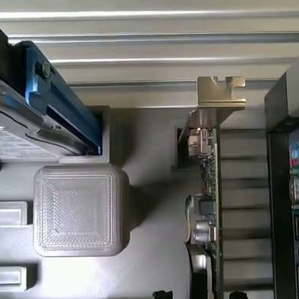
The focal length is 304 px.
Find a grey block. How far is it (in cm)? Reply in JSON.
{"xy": [81, 211], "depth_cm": 9.4}
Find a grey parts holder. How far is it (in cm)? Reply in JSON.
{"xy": [139, 176], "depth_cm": 23.5}
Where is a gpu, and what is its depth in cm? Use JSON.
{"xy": [206, 222], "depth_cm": 16.4}
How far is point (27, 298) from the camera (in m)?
0.227
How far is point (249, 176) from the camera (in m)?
0.242
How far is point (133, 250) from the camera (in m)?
0.231
